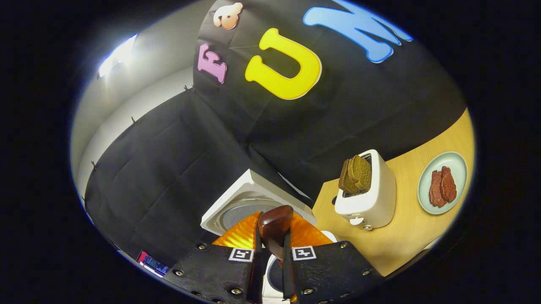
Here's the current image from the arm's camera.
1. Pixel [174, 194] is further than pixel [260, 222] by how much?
686 mm farther.
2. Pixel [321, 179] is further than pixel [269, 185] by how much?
458 mm farther.
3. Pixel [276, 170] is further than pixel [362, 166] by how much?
614 mm farther.
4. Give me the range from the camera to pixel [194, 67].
Roughly 629 mm from the viewpoint.
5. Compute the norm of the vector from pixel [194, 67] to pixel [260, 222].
Estimated: 1057 mm.
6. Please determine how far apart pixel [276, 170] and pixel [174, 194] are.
Estimated: 792 mm.
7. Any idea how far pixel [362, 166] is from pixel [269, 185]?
Looks like 248 mm.
